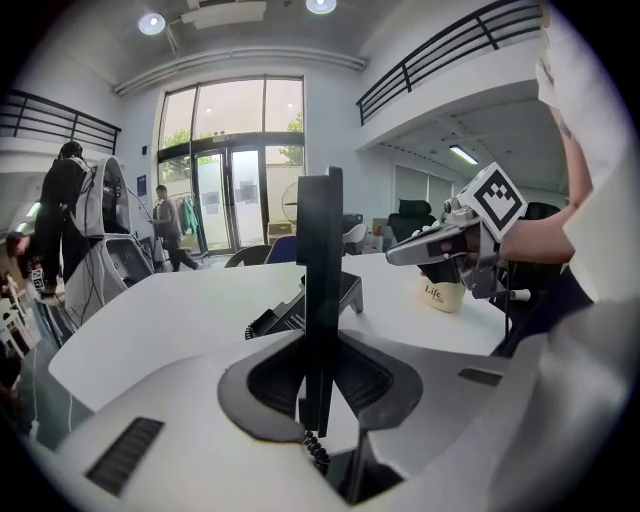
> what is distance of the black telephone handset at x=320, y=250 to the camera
3.2 inches
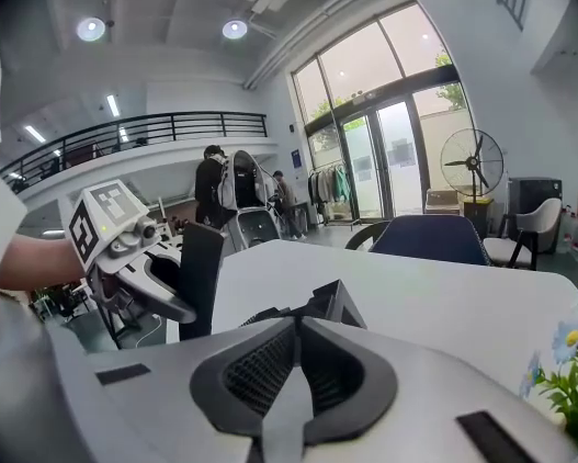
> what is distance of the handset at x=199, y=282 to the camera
6.2 inches
